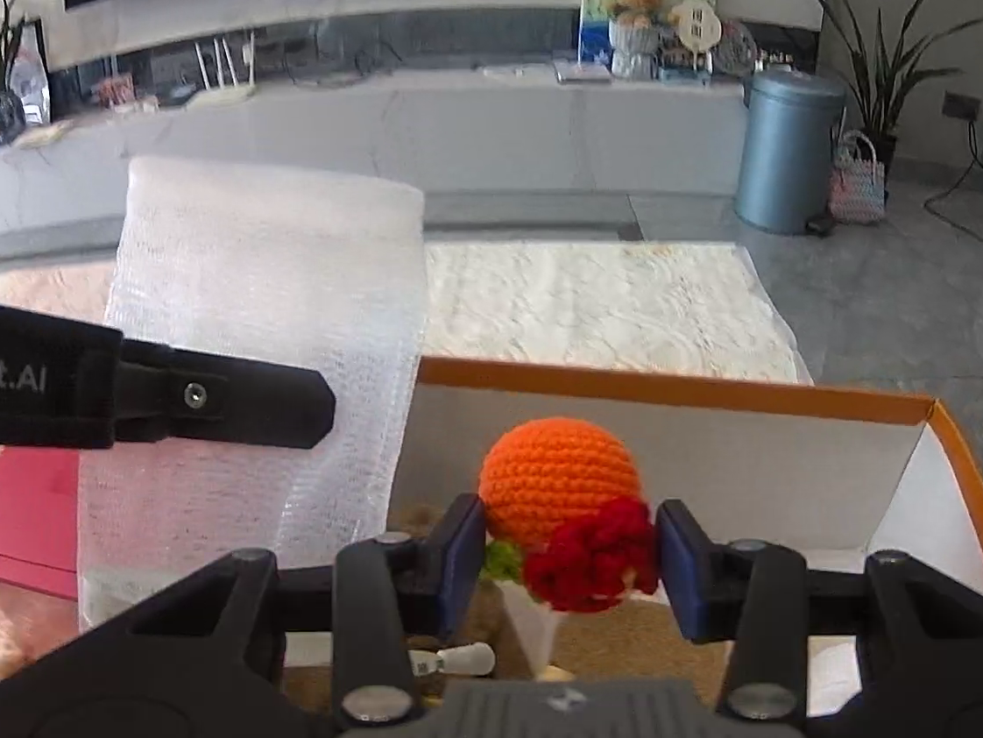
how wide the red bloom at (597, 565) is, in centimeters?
2.7

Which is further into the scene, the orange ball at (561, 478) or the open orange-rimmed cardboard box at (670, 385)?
open orange-rimmed cardboard box

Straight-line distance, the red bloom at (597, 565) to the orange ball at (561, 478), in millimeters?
19

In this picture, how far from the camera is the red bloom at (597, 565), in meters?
0.121

